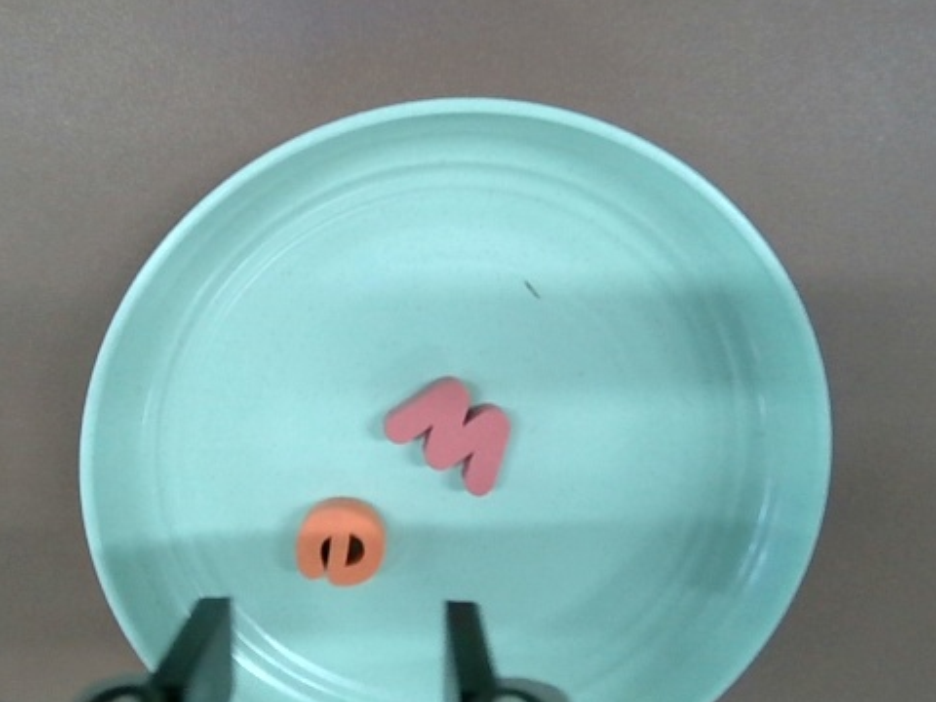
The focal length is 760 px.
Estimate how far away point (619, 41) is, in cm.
20.0
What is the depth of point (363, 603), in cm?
22.7
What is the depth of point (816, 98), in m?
0.205
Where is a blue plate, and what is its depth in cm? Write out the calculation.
Position in the image: (523, 250)
Endpoints: (95, 555), (808, 322)
Size in pixels = sqrt((808 - 95)^2 + (555 - 322)^2) = 750 px
True size ≈ 19.5 cm
Depth = focal length * true size / size in pixels = 760 * 19.5 / 750 = 19.8 cm
